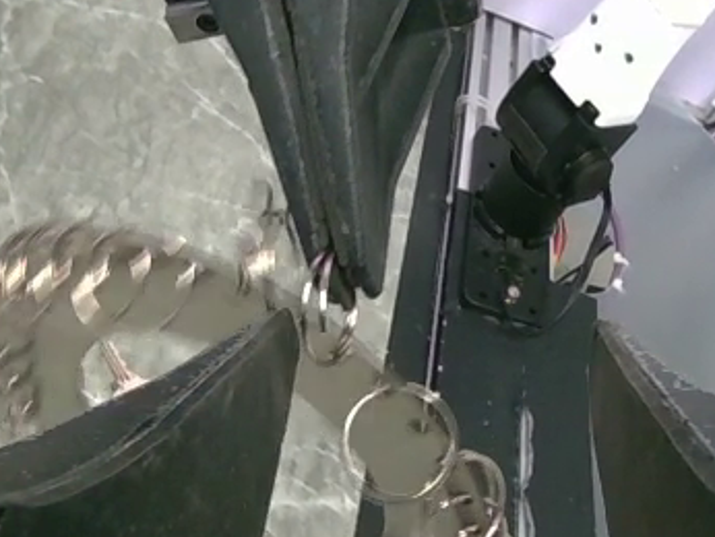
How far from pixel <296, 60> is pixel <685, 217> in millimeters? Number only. 663
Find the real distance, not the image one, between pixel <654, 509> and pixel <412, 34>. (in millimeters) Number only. 133
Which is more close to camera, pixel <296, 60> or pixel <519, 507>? pixel <296, 60>
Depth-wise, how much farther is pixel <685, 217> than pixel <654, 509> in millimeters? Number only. 640
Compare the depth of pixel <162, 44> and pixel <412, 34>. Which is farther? pixel <162, 44>
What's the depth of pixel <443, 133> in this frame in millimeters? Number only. 693
